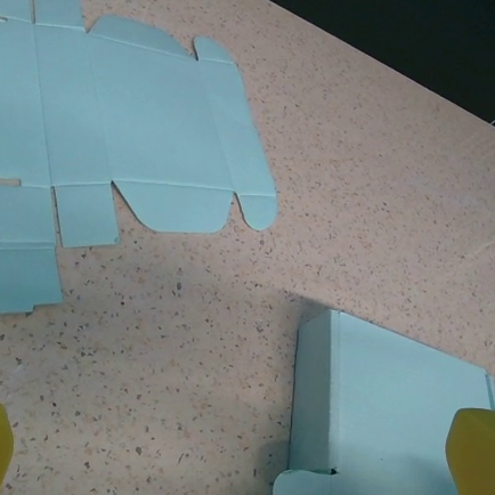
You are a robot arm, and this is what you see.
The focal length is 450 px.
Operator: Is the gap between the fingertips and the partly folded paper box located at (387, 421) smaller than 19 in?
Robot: Yes.
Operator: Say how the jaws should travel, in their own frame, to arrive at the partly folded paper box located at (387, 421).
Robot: Right 3.9 in / down 5.4 in / forward 5.3 in.
